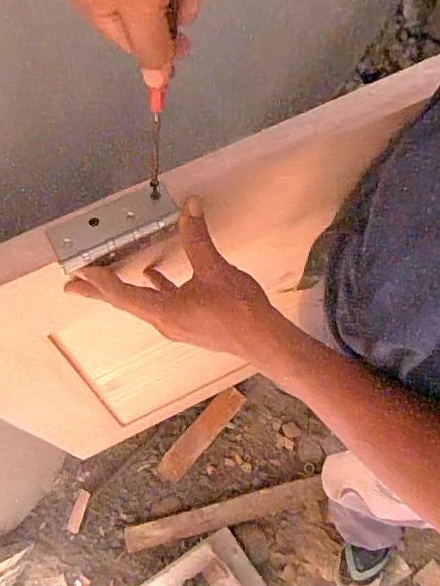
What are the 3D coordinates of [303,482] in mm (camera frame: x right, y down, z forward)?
(198, 456, 1154)

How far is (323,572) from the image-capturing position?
1129 mm

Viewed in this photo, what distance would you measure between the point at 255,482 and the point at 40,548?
514 mm

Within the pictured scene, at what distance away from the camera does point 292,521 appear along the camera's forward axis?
1198mm

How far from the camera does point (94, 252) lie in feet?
1.27

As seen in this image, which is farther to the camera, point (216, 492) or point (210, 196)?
point (216, 492)

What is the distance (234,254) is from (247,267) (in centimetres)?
2.0

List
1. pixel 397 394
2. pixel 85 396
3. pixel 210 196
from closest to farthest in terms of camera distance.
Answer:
pixel 397 394 < pixel 210 196 < pixel 85 396

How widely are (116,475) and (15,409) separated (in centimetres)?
59.7

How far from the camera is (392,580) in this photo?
1.10 m

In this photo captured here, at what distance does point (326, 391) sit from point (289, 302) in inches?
8.03

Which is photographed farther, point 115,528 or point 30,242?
point 115,528

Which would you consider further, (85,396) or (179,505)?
(179,505)

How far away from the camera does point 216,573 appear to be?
0.94 m

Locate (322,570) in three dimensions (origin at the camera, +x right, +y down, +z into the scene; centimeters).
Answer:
(24.5, 66.7, 113.1)

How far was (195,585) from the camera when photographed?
92.5 cm

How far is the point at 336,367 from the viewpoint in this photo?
37.1cm

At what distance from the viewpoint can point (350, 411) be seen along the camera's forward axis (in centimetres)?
35.8

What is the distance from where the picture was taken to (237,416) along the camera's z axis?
3.969ft

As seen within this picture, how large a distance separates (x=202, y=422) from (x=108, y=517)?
0.31m

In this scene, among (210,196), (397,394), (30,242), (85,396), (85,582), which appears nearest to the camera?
(397,394)

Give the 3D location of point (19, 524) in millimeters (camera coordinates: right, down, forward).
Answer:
(-442, 511, 1019)

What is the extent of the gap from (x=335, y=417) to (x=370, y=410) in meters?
0.02
